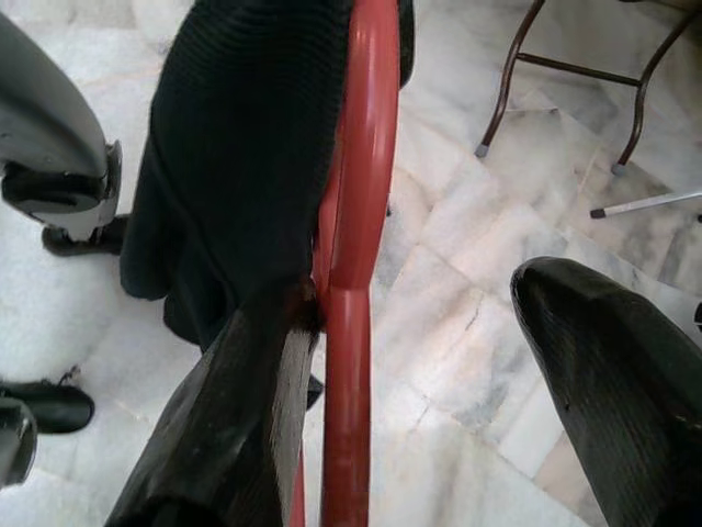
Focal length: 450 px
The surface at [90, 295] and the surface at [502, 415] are 80.8 centimetres apart.
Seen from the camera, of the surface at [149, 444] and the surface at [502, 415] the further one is the surface at [502, 415].
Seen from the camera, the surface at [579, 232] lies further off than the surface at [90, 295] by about 39.4 centimetres.
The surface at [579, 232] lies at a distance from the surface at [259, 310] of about 116.4 centimetres.
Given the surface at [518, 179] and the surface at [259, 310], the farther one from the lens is the surface at [518, 179].
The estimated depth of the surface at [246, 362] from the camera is 6.7 centimetres.
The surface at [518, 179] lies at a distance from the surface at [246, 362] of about 108.1 centimetres.
